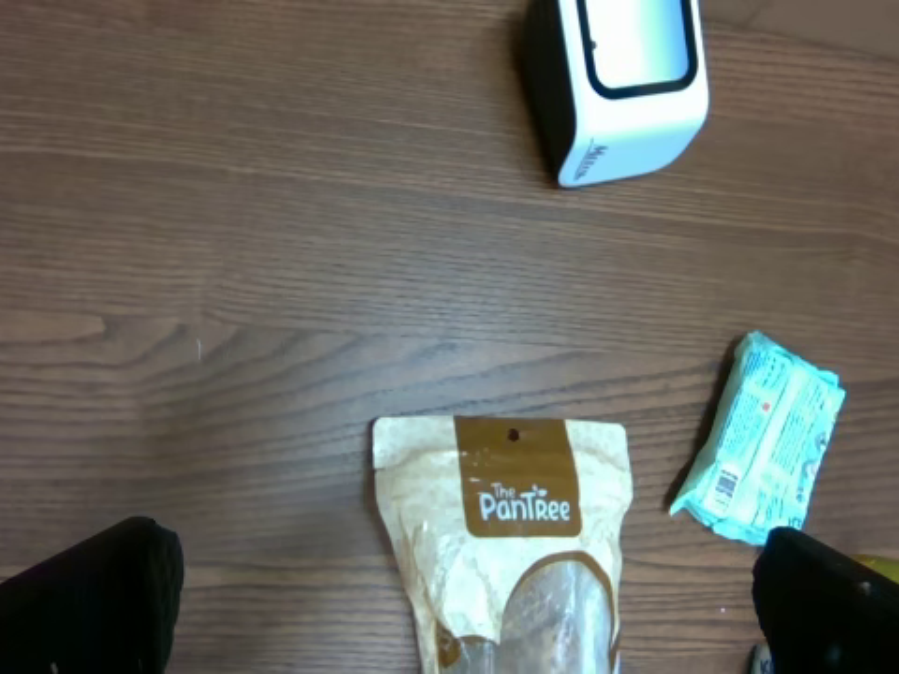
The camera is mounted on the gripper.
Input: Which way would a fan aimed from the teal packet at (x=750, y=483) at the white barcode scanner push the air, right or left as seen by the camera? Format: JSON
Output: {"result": "left"}
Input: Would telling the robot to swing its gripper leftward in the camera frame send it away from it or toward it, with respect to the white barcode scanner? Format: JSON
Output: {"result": "away from it"}
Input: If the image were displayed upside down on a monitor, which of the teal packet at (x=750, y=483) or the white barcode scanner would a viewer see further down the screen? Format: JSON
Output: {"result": "the white barcode scanner"}
